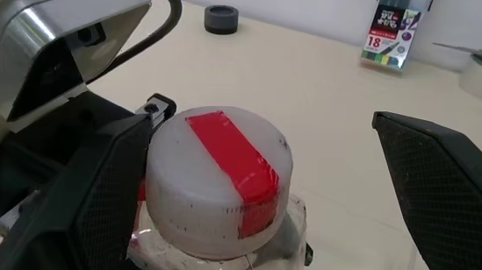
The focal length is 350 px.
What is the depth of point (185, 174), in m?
0.081
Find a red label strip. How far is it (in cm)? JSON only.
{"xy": [254, 177], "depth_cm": 8.0}
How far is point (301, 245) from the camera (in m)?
0.112
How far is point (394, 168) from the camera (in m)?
0.092
